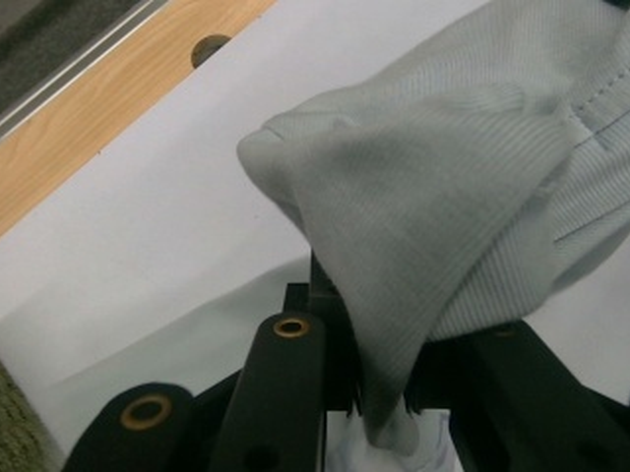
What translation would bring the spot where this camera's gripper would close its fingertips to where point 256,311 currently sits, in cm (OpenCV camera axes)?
(-5.9, 5.4, 23.8)

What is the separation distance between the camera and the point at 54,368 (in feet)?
1.16

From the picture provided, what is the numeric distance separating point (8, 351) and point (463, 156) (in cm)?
41.9

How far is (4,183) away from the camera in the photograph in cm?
41.6

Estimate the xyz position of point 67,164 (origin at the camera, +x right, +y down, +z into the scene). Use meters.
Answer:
(-0.239, -0.070, 0.416)

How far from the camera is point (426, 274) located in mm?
72

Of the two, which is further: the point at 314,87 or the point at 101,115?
the point at 101,115

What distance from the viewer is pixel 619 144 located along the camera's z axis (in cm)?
8.0

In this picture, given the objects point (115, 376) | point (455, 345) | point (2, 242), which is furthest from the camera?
point (2, 242)

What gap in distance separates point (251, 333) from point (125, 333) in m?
0.11

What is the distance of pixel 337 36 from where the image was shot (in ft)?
1.31

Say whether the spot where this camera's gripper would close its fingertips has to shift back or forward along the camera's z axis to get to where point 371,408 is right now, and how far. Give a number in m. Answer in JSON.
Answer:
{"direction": "back", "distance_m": 0.027}

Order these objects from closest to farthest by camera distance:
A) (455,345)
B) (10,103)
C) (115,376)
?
(455,345), (115,376), (10,103)

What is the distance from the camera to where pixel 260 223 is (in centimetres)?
36.7

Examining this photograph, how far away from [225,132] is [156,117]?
0.07 m

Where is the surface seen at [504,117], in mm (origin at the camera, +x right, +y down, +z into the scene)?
(31, -19, 69)

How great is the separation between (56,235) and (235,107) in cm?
19.5

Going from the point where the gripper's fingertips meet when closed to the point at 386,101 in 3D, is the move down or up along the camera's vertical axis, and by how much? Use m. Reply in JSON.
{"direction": "up", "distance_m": 0.038}

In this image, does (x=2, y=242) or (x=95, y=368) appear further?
(x=2, y=242)

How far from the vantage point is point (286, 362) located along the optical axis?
0.07 metres

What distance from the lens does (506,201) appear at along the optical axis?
66 millimetres

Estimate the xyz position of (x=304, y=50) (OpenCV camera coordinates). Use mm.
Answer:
(-10, -174, 400)

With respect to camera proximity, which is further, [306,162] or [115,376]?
[115,376]

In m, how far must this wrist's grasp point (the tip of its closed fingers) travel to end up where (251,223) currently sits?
0.26

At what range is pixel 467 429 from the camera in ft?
0.23

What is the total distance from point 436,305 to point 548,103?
0.05m

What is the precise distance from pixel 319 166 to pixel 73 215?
364 mm
